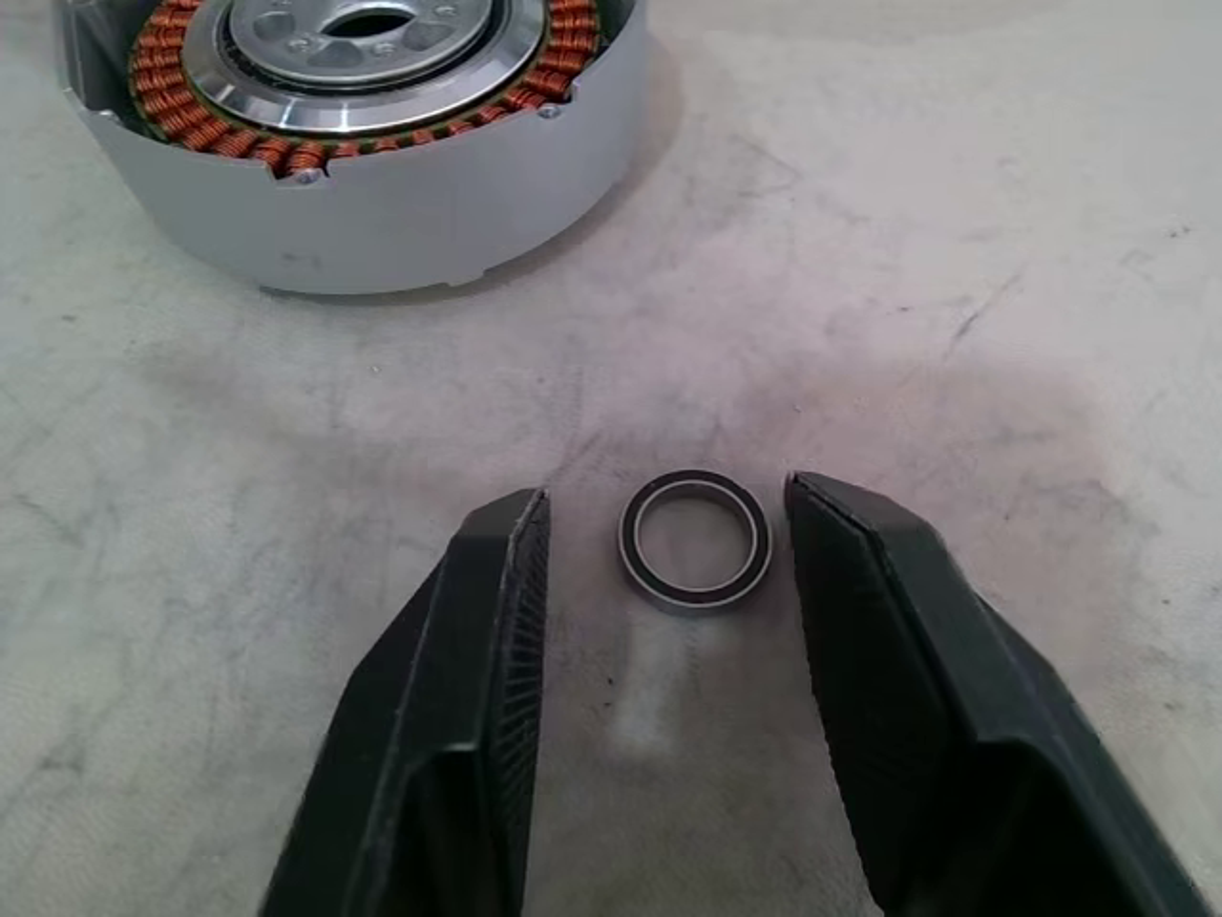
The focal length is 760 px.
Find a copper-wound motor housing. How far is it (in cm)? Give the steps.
Position in the image: (319, 144)
Opposite edges: (102, 147), (632, 147)
Span in pixels = 632 - 102 = 530 px
Actual span ≈ 8.1 cm
Depth = focal length · actual span / span in pixels = 760 · 8.1 / 530 = 11.6 cm
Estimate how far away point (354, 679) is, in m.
0.063
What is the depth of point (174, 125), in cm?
11.7
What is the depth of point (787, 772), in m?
0.092
